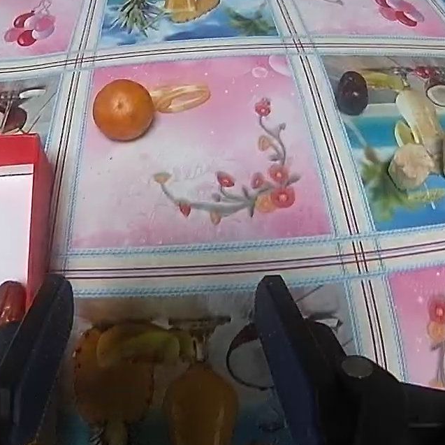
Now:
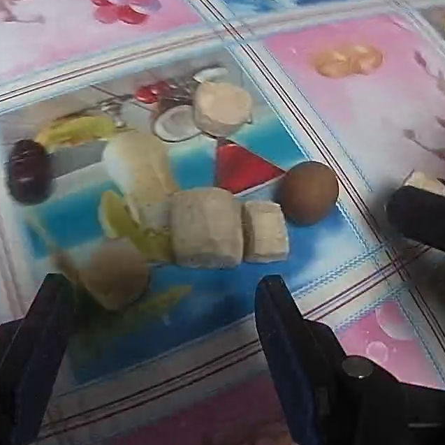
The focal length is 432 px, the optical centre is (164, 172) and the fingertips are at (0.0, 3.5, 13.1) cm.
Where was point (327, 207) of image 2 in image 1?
out of view
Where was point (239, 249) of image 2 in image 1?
out of view
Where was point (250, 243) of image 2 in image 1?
out of view
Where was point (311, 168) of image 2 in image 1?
out of view
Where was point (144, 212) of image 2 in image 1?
[422, 140]
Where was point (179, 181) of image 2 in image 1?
[444, 128]
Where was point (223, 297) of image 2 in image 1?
out of view
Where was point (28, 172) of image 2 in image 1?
[358, 91]
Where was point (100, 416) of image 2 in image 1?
[387, 256]
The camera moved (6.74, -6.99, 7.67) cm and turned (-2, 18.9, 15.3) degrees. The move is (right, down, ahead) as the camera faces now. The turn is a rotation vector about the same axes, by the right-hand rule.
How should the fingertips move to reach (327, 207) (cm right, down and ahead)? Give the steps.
Same point in image 1: out of view, so can't triangulate
Estimated depth ~ 15.7 cm
Right of the camera ~ 6.3 cm
Down from the camera ~ 1.3 cm
Offset = (right, down, depth) - fingertips = (6.3, 1.3, 15.7) - (0.0, 3.5, 13.1) = (6.3, -2.2, 2.6) cm
Between the fingers? no
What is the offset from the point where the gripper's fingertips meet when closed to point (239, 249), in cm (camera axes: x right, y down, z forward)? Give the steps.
Same point in image 1: out of view, so can't triangulate
Estimated depth ~ 14.4 cm
Right of the camera = (x - centre x) * depth / focal length = (239 - 164) * 14.4 / 432 = 2.5 cm
Down from the camera = (y - centre y) * depth / focal length = (249 - 172) * 14.4 / 432 = 2.6 cm
Offset = (right, down, depth) - fingertips = (2.5, 2.6, 14.4) - (0.0, 3.5, 13.1) = (2.5, -0.9, 1.3) cm
Between the fingers? maybe
